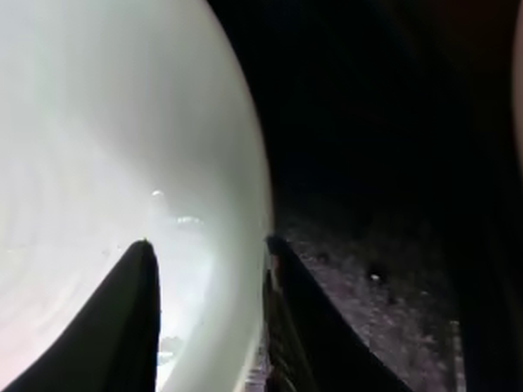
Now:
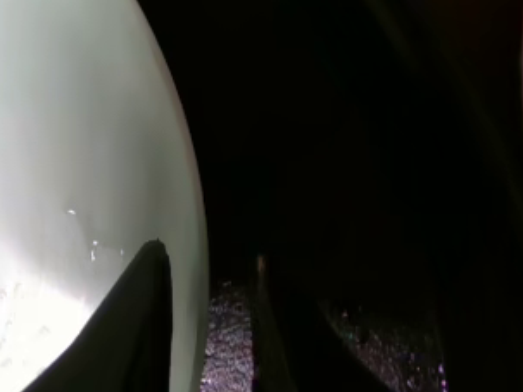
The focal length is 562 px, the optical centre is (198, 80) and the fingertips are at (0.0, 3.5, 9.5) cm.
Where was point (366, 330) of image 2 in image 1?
[393, 294]
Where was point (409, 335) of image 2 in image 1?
[428, 300]
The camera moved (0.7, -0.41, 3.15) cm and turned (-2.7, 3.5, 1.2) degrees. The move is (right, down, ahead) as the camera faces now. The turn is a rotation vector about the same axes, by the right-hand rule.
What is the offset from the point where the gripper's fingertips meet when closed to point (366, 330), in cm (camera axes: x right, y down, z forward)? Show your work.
Same point in image 1: (393, 294)
Lens distortion: small
With the camera's turn undone = (393, 294) rotated by (2.7, -3.5, -1.2) degrees = (356, 257)
Disparity in y = 257 - 330 = -73 px
Pixels from centre = 257 - 80 = 177 px
Depth = (focal length * move down - pixels from centre * move ahead) / disparity = (562 * (-0.41) - 177 * 3.15) / (-73) = (-230.42 - 557.55) / (-73) = -787.97 / (-73) = 10.8 cm
Right of the camera = (x - centre x) * depth / focal length = (366 - 198) * 10.8 / 562 = 3.2 cm
Down from the camera = (y - centre y) * depth / focal length = (330 - 80) * 10.8 / 562 = 4.8 cm
From the fingertips = (right, down, depth) - fingertips = (3.2, 4.8, 10.8) - (0.0, 3.5, 9.5) = (3.2, 1.3, 1.3) cm
If I closed now, would that point be between the fingertips? maybe
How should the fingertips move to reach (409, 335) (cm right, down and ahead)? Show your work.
Same point in image 1: (428, 300)
Lens distortion: small
With the camera's turn undone = (428, 300) rotated by (2.7, -3.5, -1.2) degrees = (389, 261)
Disparity in y = 261 - 335 = -74 px
Pixels from centre = 261 - 80 = 181 px
Depth = (focal length * move down - pixels from centre * move ahead) / disparity = (562 * (-0.41) - 181 * 3.15) / (-74) = (-230.42 - 570.15) / (-74) = -800.57 / (-74) = 10.8 cm
Right of the camera = (x - centre x) * depth / focal length = (409 - 198) * 10.8 / 562 = 4.1 cm
Down from the camera = (y - centre y) * depth / focal length = (335 - 80) * 10.8 / 562 = 4.9 cm
From the fingertips = (right, down, depth) - fingertips = (4.1, 4.9, 10.8) - (0.0, 3.5, 9.5) = (4.1, 1.4, 1.3) cm
If I closed now, would that point be between the fingertips? no
